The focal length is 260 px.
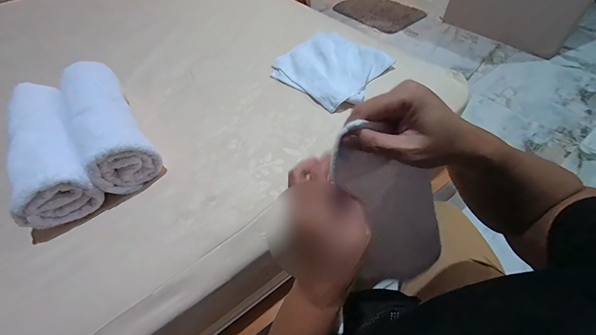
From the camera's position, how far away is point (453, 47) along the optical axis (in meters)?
1.468

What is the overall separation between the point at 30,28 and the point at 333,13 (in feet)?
5.411

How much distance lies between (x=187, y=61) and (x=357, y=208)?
0.711 meters

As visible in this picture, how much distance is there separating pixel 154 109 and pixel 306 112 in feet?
1.194

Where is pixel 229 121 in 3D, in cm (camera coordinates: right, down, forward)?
(-14.7, -9.8, 55.8)

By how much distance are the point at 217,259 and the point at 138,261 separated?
128 millimetres

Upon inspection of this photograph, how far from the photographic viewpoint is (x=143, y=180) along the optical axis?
0.477m

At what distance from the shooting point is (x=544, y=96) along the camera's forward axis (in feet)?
3.911

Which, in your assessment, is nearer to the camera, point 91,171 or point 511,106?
point 91,171

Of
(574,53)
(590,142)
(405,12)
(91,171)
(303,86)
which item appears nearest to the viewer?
(91,171)

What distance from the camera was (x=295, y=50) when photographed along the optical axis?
66.4 cm

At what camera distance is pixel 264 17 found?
0.990 metres

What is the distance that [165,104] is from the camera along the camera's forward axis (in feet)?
2.049

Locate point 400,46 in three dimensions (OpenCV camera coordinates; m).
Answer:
(0.641, -0.759, 1.628)

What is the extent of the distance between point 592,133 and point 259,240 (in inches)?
55.02

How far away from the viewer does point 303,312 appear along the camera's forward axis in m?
0.253

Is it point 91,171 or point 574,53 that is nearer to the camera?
point 91,171

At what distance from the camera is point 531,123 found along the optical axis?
3.640 feet

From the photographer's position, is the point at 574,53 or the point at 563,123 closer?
the point at 563,123

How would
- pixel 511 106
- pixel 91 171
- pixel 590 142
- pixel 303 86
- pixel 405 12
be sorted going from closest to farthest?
pixel 91 171 → pixel 303 86 → pixel 590 142 → pixel 511 106 → pixel 405 12

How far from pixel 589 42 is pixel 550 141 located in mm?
783

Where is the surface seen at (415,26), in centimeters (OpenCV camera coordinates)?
(70.0, -84.1, 155.1)

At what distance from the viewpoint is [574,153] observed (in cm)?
100.4
